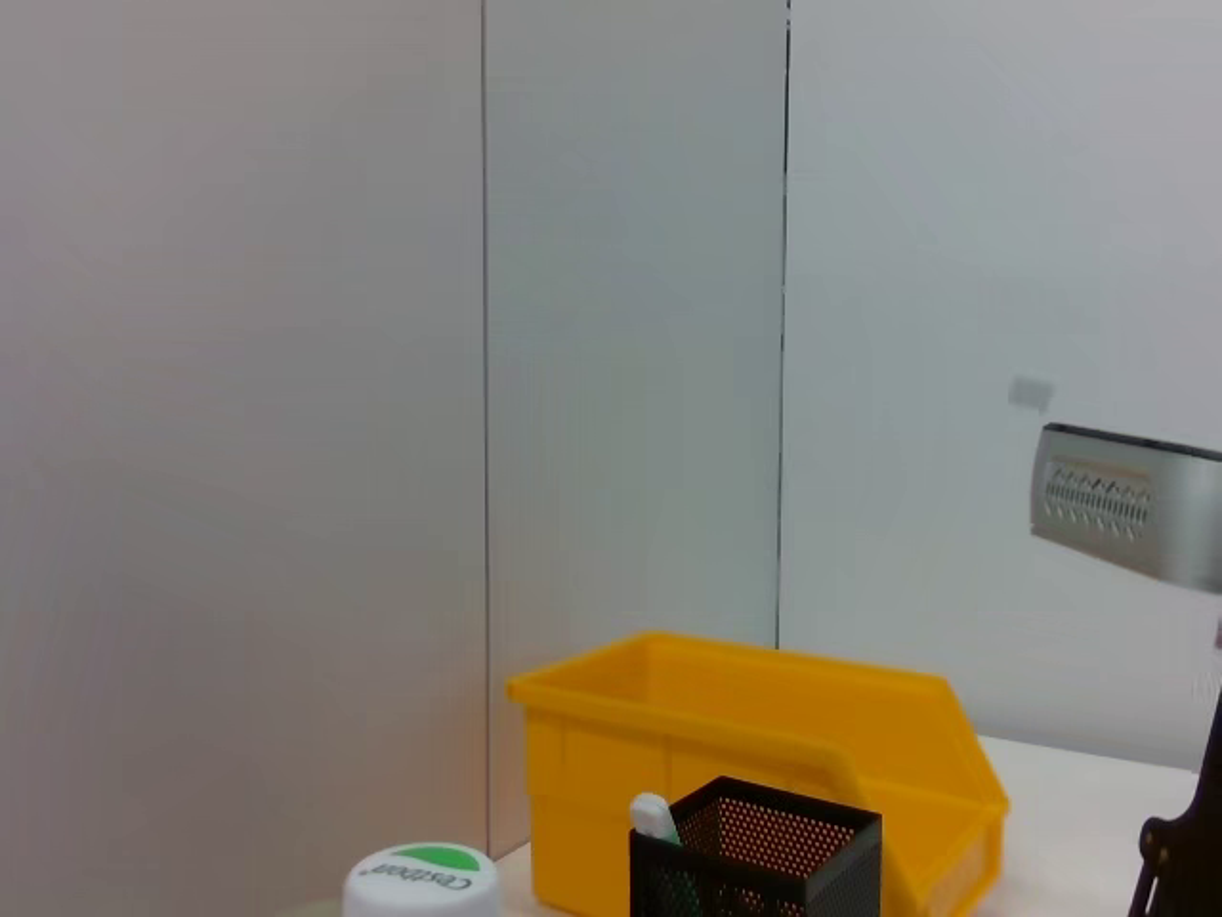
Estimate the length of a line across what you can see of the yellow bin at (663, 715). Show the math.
True span ≈ 23.5 cm
Edges: (527, 775), (993, 775)
Span in pixels = 993 - 527 = 466 px
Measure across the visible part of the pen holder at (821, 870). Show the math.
True span ≈ 9.6 cm
Edges: (631, 847), (881, 847)
Span in pixels = 881 - 631 = 250 px
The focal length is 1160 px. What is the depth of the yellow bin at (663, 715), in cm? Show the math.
Distance = focal length · true span / span in pixels = 1160 · 23.5 / 466 = 58.5 cm
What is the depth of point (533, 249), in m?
0.659
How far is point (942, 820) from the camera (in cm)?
59.3
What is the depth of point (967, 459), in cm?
91.5
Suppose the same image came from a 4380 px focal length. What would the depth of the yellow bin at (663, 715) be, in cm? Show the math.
Distance = focal length · true span / span in pixels = 4380 · 23.5 / 466 = 220.9 cm
